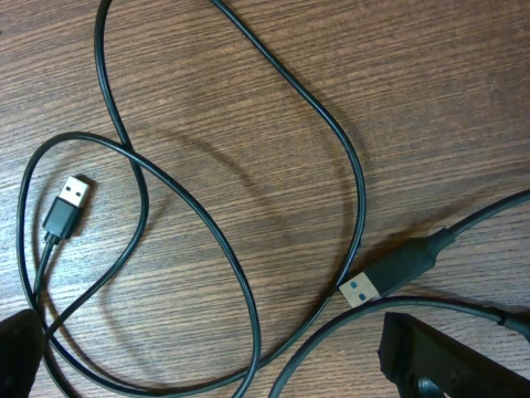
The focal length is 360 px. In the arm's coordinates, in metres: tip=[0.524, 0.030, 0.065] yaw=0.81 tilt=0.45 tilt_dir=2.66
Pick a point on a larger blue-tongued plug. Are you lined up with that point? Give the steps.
Larger blue-tongued plug: pixel (392, 274)
Spot straight below the gripper: (235, 282)
Offset right in the image ≈ 0.066 m
Offset up in the image ≈ 0.003 m
Image right, in the arm's axes = (cos(yaw), sin(yaw)) = (cos(0.81), sin(0.81)) = (0.689, 0.724)
Image up, in the arm's axes = (-sin(yaw), cos(yaw)) = (-0.724, 0.689)
Move = offset right · image right + offset up · image up = 0.066 · (0.689, 0.724) + 0.003 · (-0.724, 0.689) = (0.043, 0.050) m
New position = tip + move = (0.524, 0.030) + (0.043, 0.050) = (0.567, 0.080) m
Length of the move = √(0.043² + 0.050²) = 0.066 m
Lined up (within 0.02 m)? 0.066 ≥ 0.02, so no
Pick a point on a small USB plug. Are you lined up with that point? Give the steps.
Small USB plug: pixel (66, 207)
Spot straight below the gripper: (235, 282)
Offset right in the image ≈ -0.086 m
Offset up in the image ≈ 0.030 m
Image right, in the arm's axes = (cos(yaw), sin(yaw)) = (cos(0.81), sin(0.81)) = (0.689, 0.724)
Image up, in the arm's axes = (-sin(yaw), cos(yaw)) = (-0.724, 0.689)
Move = offset right · image right + offset up · image up = -0.086 · (0.689, 0.724) + 0.030 · (-0.724, 0.689) = (-0.081, -0.042) m
New position = tip + move = (0.524, 0.030) + (-0.081, -0.042) = (0.443, -0.012) m
Length of the move = √((-0.081)² + (-0.042)²) = 0.091 m
Lined up (within 0.02 m)? 0.091 ≥ 0.02, so no
